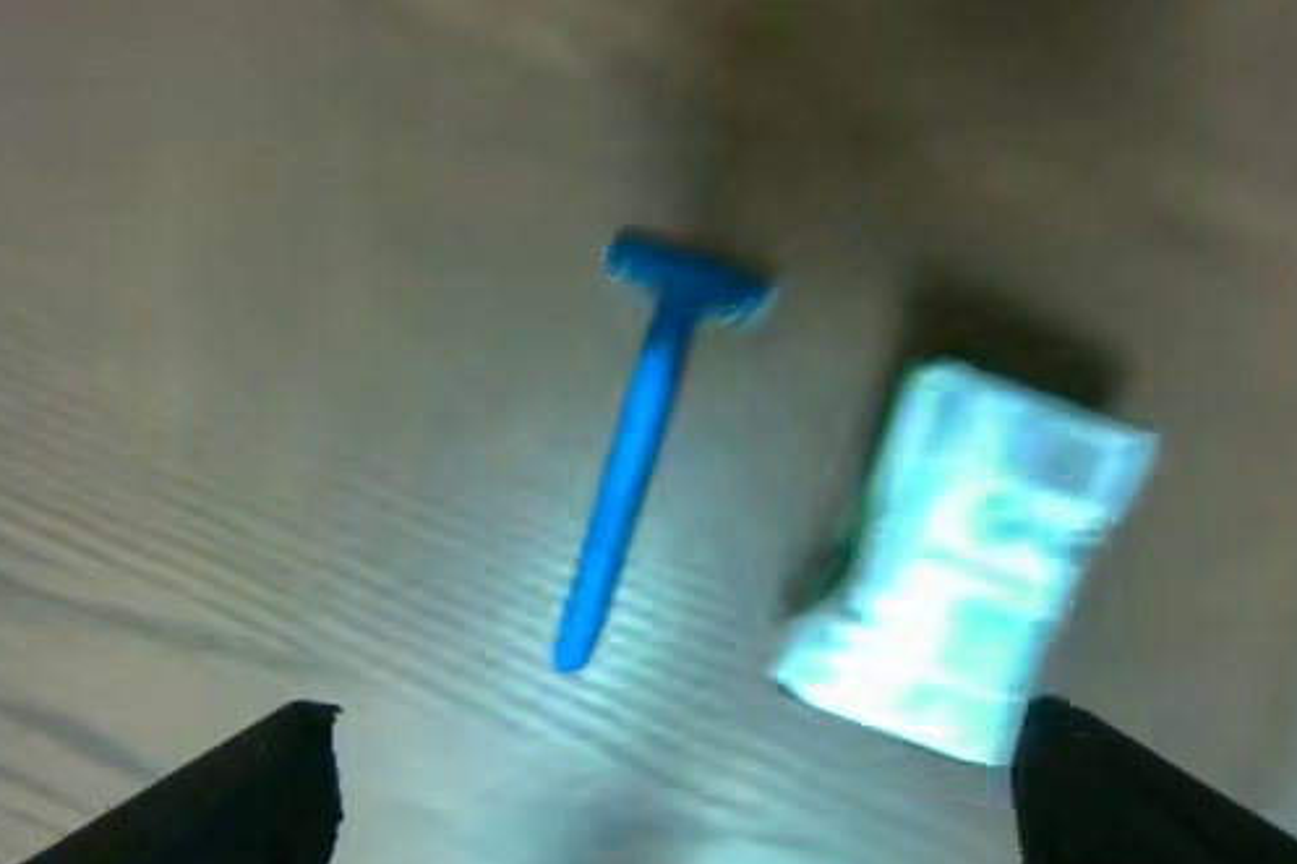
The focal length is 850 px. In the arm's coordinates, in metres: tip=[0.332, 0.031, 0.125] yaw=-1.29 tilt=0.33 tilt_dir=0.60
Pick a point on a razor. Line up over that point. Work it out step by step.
Razor: at (653, 445)
Where the gripper would land: (706, 498)
Offset right in the picture ~ -0.014 m
Offset up in the picture ~ 0.014 m
Picture right, in the arm's axes = (cos(yaw), sin(yaw)) = (cos(-1.29), sin(-1.29)) = (0.277, -0.961)
Picture up, in the arm's axes = (-sin(yaw), cos(yaw)) = (0.961, 0.277)
Move = offset right * picture right + offset up * picture up = -0.014 * (0.277, -0.961) + 0.014 * (0.961, 0.277) = (0.010, 0.017) m
Target = tip + move = (0.332, 0.031) + (0.010, 0.017) = (0.342, 0.048) m
Length of the move = sqrt(0.010**2 + 0.017**2) = 0.01972 m
Lined up before the move (within 0.02 m)? 0.01972 < 0.02, so yes
